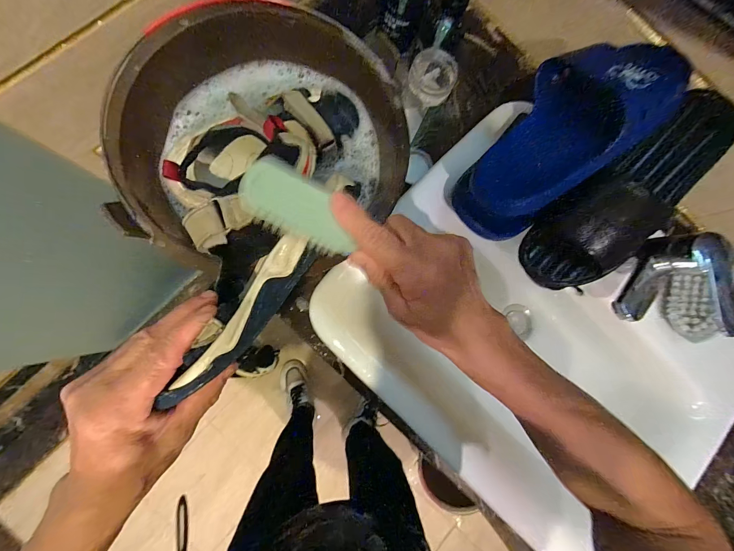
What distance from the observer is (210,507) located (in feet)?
3.22

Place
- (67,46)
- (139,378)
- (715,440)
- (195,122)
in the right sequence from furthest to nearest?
(715,440) → (195,122) → (67,46) → (139,378)

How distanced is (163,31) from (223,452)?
1.15m

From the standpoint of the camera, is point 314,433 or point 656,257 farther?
point 314,433

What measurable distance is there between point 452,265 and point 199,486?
1.21 metres

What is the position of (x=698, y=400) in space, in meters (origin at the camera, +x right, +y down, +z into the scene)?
(0.463, 0.173, 0.433)

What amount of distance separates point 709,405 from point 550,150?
42.9 cm

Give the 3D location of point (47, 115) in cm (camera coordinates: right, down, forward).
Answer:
(-29.4, -14.7, 28.4)

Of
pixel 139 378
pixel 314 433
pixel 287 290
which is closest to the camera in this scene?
pixel 139 378

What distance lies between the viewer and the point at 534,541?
369 millimetres

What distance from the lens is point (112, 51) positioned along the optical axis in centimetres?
28.6

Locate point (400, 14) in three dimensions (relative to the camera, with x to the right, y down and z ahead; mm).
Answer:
(50, -398, 472)

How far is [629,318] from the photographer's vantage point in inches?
14.12

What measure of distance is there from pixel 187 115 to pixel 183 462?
109.9 centimetres

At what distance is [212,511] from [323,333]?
1.01m

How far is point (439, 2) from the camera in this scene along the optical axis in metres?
0.44

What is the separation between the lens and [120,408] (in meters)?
0.17

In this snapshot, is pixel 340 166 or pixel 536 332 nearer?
pixel 340 166

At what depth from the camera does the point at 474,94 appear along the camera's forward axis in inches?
20.56

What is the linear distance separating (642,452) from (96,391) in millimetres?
358

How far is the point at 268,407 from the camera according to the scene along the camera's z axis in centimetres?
105.3

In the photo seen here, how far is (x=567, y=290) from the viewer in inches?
18.41
